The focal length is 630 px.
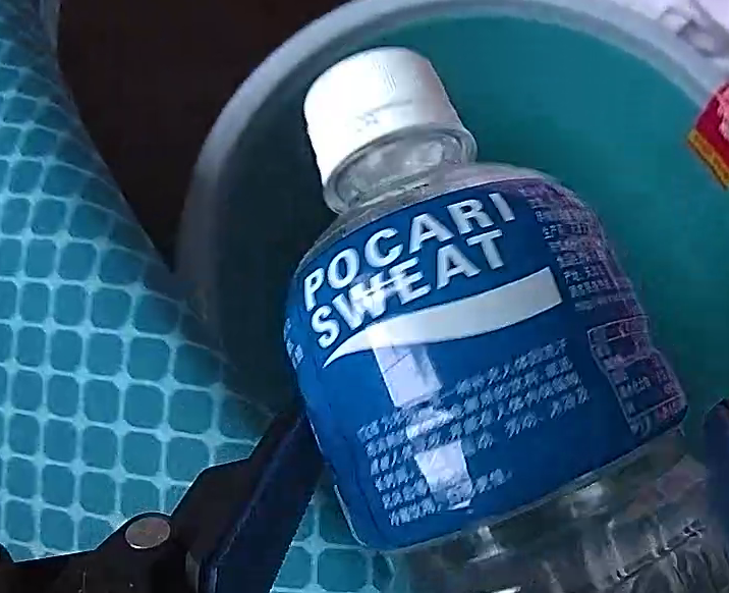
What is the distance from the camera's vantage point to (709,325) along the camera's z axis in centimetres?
25.9

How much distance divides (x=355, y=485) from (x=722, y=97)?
0.219m

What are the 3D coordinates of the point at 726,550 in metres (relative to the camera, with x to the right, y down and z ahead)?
(0.055, 0.043, 0.082)

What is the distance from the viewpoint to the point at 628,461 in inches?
3.37

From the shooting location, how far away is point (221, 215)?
213mm

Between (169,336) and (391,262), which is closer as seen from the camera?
(391,262)

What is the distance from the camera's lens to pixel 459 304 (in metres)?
0.088

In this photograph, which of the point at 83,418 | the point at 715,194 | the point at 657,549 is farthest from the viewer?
the point at 715,194

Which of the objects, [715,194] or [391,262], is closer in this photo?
[391,262]

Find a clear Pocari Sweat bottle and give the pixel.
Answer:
(496, 372)

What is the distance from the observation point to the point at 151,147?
0.737 metres

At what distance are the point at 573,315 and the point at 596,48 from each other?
8.04 inches

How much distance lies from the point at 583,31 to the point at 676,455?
0.211 meters

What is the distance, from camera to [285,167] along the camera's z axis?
0.254 m

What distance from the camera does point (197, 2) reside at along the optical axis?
78.2 centimetres

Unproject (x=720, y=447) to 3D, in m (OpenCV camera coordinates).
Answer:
(0.057, 0.026, 0.089)

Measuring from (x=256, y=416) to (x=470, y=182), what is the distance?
79 millimetres

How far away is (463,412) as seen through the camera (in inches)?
3.35
